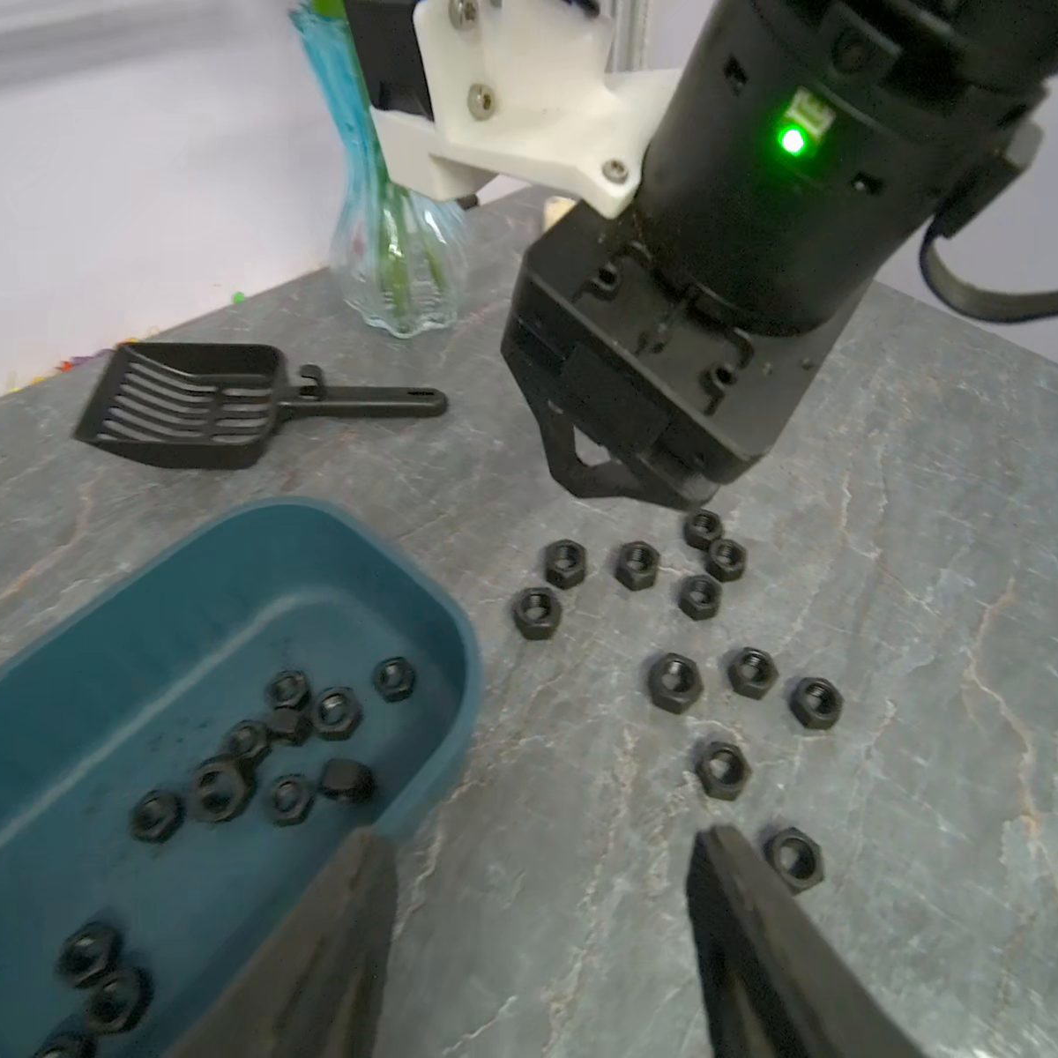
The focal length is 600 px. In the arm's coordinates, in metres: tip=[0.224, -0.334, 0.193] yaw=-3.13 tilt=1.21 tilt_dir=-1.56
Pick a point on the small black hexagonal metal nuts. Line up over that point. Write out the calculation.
Small black hexagonal metal nuts: at (220, 786)
Spot straight below the gripper: (529, 996)
Error right in the image ~ -0.137 m
Error up in the image ~ 0.070 m
Image right, in the arm's axes = (cos(yaw), sin(yaw)) = (cos(-3.13), sin(-3.13)) = (-1.000, -0.012)
Image up, in the arm's axes = (-sin(yaw), cos(yaw)) = (0.012, -1.000)
Move = error right * image right + error up * image up = -0.137 * (-1.000, -0.012) + 0.070 * (0.012, -1.000) = (0.138, -0.068) m
Goal = tip + move = (0.224, -0.334) + (0.138, -0.068) = (0.362, -0.402) m
Distance to move = sqrt(0.138**2 + (-0.068)**2) = 0.154 m
Lined up already (within 0.02 m)? 0.154 >= 0.02, so no
